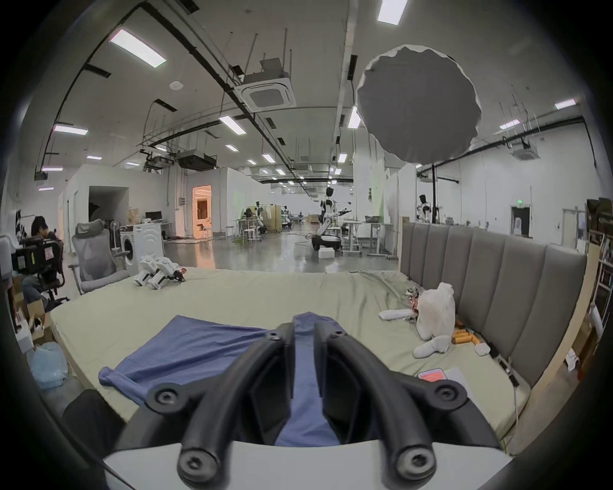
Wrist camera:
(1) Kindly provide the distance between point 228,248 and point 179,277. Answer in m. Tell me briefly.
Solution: Estimated: 4.18 meters.
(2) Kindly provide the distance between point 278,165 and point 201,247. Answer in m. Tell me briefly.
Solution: Estimated: 4.96 meters.
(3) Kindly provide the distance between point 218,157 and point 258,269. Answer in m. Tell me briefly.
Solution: Estimated: 6.75 meters.
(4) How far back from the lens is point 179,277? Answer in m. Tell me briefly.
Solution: Estimated at 0.96 meters.
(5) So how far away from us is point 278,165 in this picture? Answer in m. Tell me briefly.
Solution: 7.66 meters from the camera.
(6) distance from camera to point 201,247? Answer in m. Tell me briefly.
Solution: 5.00 meters, roughly.
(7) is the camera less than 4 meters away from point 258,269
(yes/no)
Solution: Yes
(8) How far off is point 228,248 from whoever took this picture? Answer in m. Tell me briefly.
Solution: 4.89 meters or so.
